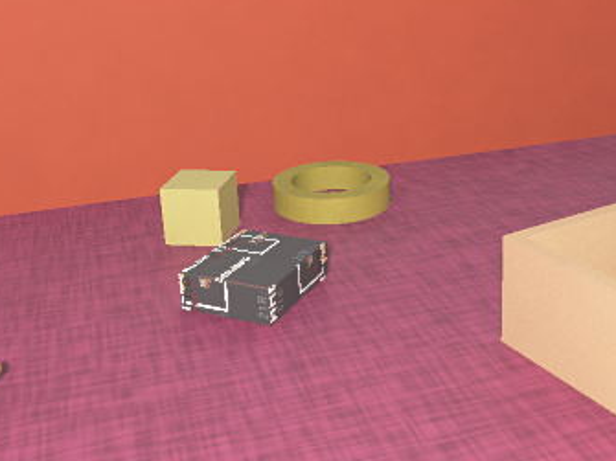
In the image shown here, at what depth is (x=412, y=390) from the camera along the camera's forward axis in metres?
0.534

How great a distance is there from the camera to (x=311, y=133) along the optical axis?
121.2 centimetres

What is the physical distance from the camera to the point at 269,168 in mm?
1215

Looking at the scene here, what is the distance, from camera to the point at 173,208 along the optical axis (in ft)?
2.463

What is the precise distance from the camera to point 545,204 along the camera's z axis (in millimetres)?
804

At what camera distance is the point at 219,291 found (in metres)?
0.628

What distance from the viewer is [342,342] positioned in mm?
592

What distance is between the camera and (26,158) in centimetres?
112.7

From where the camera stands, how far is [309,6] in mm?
1148

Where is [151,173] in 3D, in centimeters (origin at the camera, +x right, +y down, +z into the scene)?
(-20.7, -7.6, 117.5)
